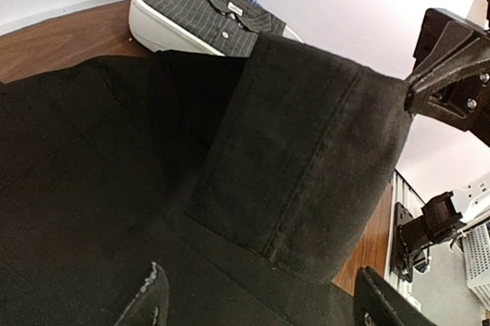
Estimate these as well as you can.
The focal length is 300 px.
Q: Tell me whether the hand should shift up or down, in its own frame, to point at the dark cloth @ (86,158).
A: down
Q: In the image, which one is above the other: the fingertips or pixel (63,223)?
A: pixel (63,223)
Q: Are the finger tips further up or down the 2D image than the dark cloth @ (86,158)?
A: down
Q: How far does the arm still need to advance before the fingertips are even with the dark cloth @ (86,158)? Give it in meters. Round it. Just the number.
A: 0.19
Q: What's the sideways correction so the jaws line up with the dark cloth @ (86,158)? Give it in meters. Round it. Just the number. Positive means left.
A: 0.19
